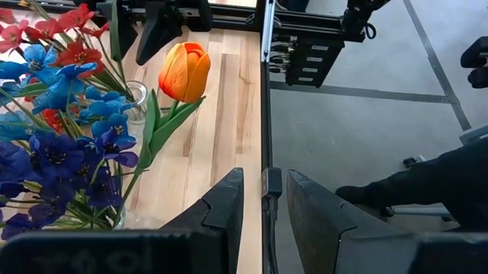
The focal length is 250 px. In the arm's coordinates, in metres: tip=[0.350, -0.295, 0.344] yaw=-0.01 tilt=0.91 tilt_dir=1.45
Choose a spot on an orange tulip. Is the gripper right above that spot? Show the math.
Orange tulip: at (184, 73)
Going straight down, the gripper lands at: (224, 261)
Error right in the image: about -0.050 m
Error up in the image: about 0.088 m
Image right, in the arm's axes = (cos(yaw), sin(yaw)) = (cos(-0.01), sin(-0.01)) = (1.000, -0.010)
Image up, in the arm's axes = (-sin(yaw), cos(yaw)) = (0.010, 1.000)
Move = error right * image right + error up * image up = -0.050 * (1.000, -0.010) + 0.088 * (0.010, 1.000) = (-0.049, 0.088) m
Target = tip + move = (0.350, -0.295) + (-0.049, 0.088) = (0.301, -0.207) m
Distance to move = sqrt((-0.049)^2 + 0.088^2) = 0.101 m
Lined up (within 0.02 m)? 0.101 >= 0.02, so no
